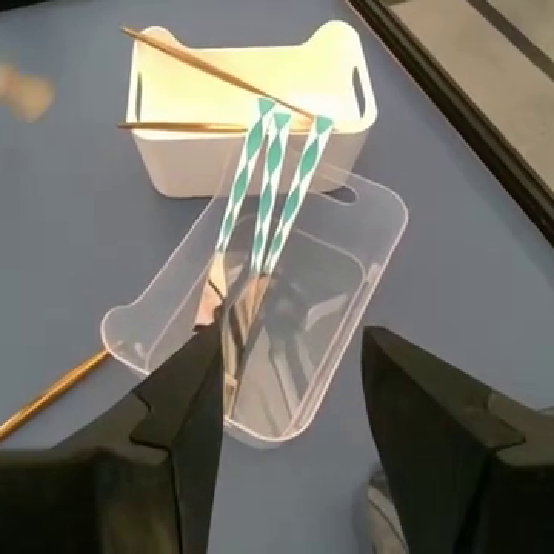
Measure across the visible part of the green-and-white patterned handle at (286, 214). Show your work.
True size ≈ 11.9 cm
Edges: (263, 273), (325, 119)
Apparent size = √((325 - 263)² + (273 - 119)²) = 166 px
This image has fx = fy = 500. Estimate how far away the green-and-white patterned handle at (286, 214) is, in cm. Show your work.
Distance from the camera = focal length × true size / apparent size = 500 × 11.9 / 166 = 35.8 cm
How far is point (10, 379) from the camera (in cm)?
36.7
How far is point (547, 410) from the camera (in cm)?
32.1
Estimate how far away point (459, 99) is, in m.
0.497
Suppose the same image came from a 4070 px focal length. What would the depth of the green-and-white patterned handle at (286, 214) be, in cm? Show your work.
Distance from the camera = focal length × true size / apparent size = 4070 × 11.9 / 166 = 291.8 cm
